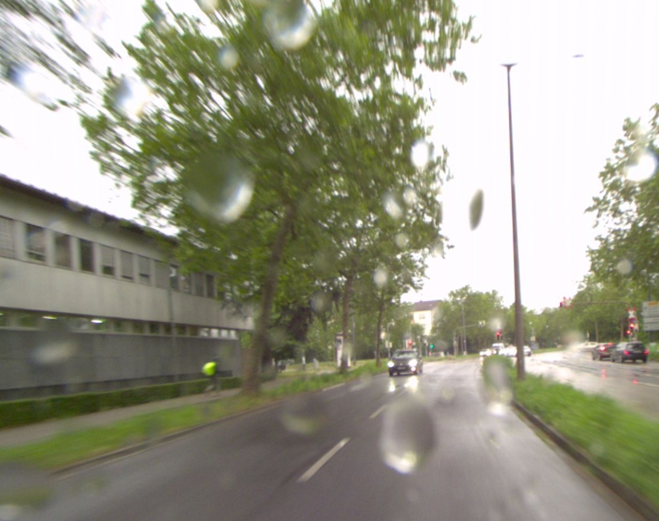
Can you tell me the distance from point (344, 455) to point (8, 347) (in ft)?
62.8

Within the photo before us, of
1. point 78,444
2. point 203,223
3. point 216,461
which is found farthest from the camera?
point 203,223

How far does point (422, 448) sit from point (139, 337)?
25.6 m

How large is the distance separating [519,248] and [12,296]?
18849 mm

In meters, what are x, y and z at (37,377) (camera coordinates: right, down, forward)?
(-11.42, 4.94, 24.63)

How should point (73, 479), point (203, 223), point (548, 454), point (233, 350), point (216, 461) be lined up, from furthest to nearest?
1. point (233, 350)
2. point (203, 223)
3. point (216, 461)
4. point (73, 479)
5. point (548, 454)

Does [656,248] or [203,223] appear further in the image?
[656,248]

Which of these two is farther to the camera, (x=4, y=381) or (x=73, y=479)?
(x=4, y=381)

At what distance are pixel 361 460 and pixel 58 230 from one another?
22003 millimetres

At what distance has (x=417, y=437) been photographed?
1003cm

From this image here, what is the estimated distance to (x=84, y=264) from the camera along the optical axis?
94.5 feet

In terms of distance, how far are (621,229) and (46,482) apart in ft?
129

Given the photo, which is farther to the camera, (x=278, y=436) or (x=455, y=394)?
(x=455, y=394)

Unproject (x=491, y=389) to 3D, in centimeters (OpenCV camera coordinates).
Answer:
(620, 482, 2009)

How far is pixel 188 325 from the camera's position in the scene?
36.7 metres

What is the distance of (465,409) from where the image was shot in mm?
13898

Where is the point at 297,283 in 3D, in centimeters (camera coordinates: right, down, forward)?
(-109, 105, 2439)

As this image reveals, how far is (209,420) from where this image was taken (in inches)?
572

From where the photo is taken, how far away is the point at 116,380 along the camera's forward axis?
95.9 feet

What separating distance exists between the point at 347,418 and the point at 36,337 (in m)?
16.4

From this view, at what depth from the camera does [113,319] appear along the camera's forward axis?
29856 millimetres

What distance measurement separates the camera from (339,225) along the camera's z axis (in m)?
22.4

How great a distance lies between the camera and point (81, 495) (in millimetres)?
7434
